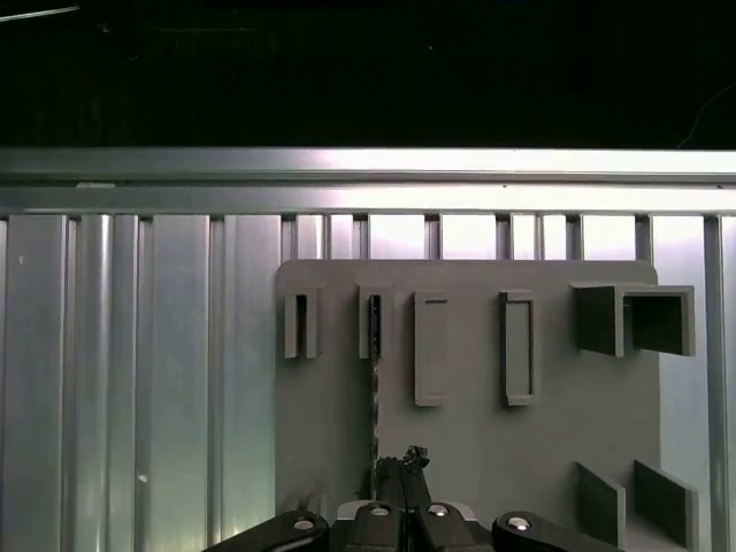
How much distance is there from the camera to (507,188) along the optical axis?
0.254 meters

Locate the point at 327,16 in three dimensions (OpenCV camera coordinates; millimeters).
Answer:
(-89, -601, 1023)

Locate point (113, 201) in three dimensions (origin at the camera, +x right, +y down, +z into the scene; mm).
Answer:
(-139, -44, 248)

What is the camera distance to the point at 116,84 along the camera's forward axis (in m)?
0.986

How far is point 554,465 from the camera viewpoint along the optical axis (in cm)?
24.3

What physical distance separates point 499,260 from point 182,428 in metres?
0.195

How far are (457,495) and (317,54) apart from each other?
100.1 cm

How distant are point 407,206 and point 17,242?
0.214m

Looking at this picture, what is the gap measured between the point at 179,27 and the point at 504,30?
2.389 ft

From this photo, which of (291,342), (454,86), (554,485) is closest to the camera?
(291,342)

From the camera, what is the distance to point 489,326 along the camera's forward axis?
0.801 feet

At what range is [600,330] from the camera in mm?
221

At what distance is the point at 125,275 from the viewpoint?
24.8cm

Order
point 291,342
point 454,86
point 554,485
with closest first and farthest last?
1. point 291,342
2. point 554,485
3. point 454,86

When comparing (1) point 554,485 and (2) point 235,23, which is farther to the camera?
(2) point 235,23

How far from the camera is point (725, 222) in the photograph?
25.6 cm

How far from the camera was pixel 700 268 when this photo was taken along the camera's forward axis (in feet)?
0.836

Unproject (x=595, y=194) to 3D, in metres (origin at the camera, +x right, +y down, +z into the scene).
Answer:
(0.128, -0.049, 0.254)

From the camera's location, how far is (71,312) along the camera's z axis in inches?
9.71

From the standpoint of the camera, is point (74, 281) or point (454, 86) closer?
point (74, 281)

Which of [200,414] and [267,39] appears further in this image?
[267,39]

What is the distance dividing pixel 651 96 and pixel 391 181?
106.7 centimetres

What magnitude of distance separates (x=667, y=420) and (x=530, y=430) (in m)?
0.080
